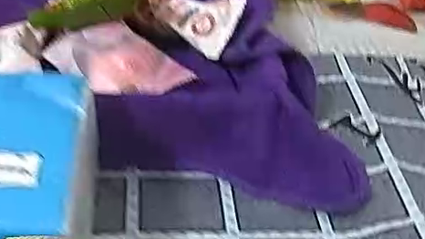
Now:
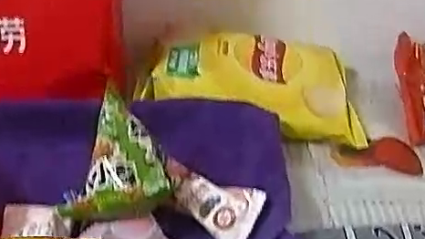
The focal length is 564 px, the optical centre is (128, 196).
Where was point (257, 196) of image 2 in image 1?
[237, 2]
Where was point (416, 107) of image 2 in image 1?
out of view
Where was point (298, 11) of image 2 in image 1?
out of view
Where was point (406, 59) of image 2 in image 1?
out of view
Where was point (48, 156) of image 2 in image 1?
[26, 0]
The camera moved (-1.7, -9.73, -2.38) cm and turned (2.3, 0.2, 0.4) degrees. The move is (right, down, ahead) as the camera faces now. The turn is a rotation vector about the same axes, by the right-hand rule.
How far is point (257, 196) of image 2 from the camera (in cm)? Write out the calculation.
Match in image 1: (237, 2)
Lens distortion: too large to triangulate
Estimated depth ≈ 32.9 cm
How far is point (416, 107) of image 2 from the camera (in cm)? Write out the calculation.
Match in image 1: out of view, so can't triangulate
Estimated depth ≈ 45.1 cm
